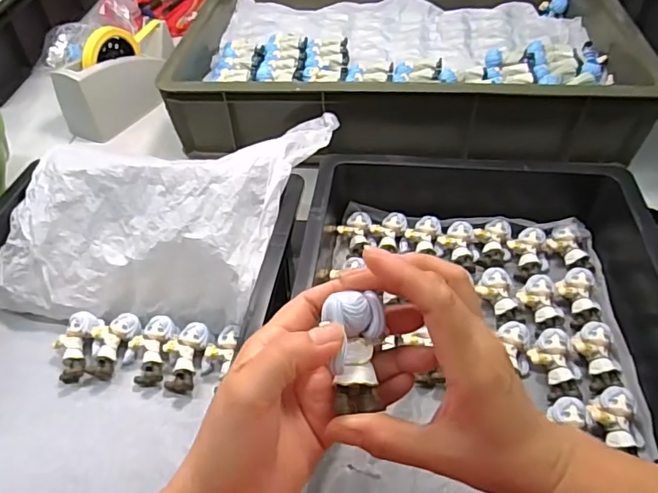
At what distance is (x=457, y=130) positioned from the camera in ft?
2.007

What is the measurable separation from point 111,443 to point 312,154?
1.018 feet

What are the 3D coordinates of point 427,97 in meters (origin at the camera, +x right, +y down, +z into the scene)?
(0.117, -0.178, 0.613)

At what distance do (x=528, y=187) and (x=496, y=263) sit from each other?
0.341 feet

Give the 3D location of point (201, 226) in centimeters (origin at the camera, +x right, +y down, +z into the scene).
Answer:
(-11.0, -1.7, 44.2)

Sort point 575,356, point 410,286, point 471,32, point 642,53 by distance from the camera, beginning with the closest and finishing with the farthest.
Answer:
point 410,286 < point 575,356 < point 642,53 < point 471,32

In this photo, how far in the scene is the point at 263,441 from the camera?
22.6 centimetres

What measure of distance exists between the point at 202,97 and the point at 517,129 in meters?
0.365

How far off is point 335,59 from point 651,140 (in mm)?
395

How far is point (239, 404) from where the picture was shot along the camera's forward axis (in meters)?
0.221

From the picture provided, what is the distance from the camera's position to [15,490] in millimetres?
385

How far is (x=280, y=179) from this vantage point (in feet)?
1.528

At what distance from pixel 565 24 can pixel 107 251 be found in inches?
26.49

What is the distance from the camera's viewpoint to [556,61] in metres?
0.648

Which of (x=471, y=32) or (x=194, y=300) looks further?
(x=471, y=32)

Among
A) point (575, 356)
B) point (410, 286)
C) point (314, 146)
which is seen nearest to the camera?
point (410, 286)

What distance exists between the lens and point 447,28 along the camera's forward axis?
2.464ft

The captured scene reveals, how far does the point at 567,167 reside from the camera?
0.502 m

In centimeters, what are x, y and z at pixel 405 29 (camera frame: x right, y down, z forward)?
(11.4, -32.5, 76.6)

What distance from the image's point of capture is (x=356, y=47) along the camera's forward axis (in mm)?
742

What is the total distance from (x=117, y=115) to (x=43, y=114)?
0.135 m

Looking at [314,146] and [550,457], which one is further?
[314,146]

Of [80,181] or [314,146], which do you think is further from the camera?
[314,146]
